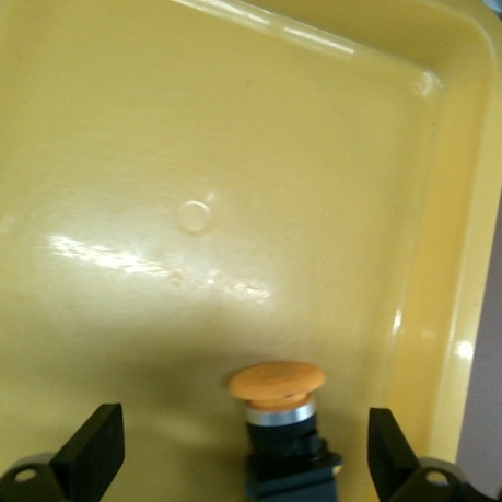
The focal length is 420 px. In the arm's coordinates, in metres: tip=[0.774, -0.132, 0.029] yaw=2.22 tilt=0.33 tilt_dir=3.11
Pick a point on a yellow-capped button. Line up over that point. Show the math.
Yellow-capped button: at (279, 428)
Spot straight below the gripper: (246, 413)
Error right in the image ≈ 0.011 m
Error up in the image ≈ -0.005 m
Image right, in the arm's axes = (cos(yaw), sin(yaw)) = (cos(2.22), sin(2.22)) = (-0.605, 0.797)
Image up, in the arm's axes = (-sin(yaw), cos(yaw)) = (-0.797, -0.605)
Move = error right × image right + error up × image up = 0.011 × (-0.605, 0.797) + (-0.005) × (-0.797, -0.605) = (-0.003, 0.012) m
New position = tip + move = (0.774, -0.132) + (-0.003, 0.012) = (0.771, -0.120) m
Distance to move = √((-0.003)² + 0.012²) = 0.012 m
Lined up to begin with (within 0.02 m)? 0.012 < 0.02, so yes
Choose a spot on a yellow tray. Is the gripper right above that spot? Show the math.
Yellow tray: at (197, 163)
Spot straight below the gripper: (246, 413)
Error right in the image ≈ -0.021 m
Error up in the image ≈ 0.110 m
Image right, in the arm's axes = (cos(yaw), sin(yaw)) = (cos(2.22), sin(2.22)) = (-0.605, 0.797)
Image up, in the arm's axes = (-sin(yaw), cos(yaw)) = (-0.797, -0.605)
Move = error right × image right + error up × image up = -0.021 × (-0.605, 0.797) + 0.110 × (-0.797, -0.605) = (-0.075, -0.083) m
New position = tip + move = (0.774, -0.132) + (-0.075, -0.083) = (0.699, -0.215) m
Distance to move = √((-0.075)² + (-0.083)²) = 0.112 m
Lined up (within 0.02 m)? 0.112 ≥ 0.02, so no
